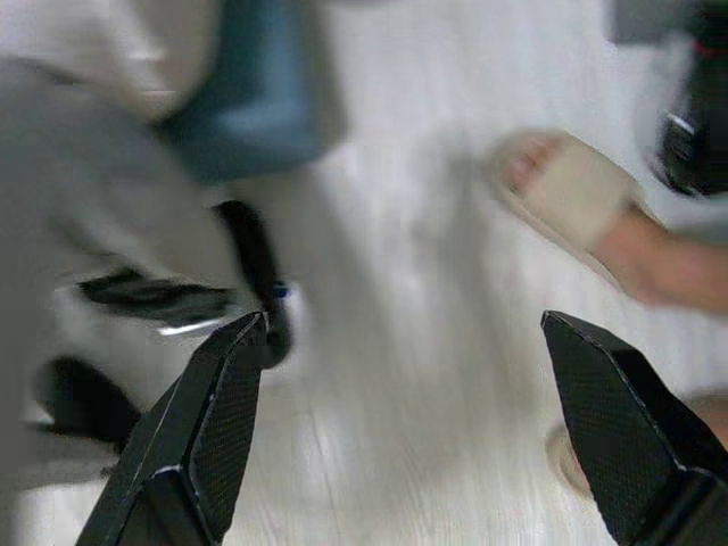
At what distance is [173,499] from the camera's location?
67mm

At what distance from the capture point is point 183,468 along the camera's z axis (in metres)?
0.067

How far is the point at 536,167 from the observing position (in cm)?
54.0

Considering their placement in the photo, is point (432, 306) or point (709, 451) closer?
point (709, 451)

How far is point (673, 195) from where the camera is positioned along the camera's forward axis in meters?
0.581

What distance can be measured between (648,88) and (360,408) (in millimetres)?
535

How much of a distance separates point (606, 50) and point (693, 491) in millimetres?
636

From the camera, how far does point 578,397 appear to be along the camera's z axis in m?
0.098

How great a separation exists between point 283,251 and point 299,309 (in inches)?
2.92

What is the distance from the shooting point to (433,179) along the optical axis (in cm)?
56.9

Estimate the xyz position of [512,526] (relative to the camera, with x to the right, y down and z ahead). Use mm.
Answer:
(197, 335, 606)

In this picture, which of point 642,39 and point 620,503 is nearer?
point 620,503

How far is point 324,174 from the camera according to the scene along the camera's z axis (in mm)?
566

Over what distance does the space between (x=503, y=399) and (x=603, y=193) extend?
0.278 meters

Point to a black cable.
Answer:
(250, 262)

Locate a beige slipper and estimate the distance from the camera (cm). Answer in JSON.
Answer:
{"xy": [569, 193], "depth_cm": 52.6}

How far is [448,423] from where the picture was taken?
0.595 m

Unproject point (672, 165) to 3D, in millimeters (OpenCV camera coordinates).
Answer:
(374, -124, 556)
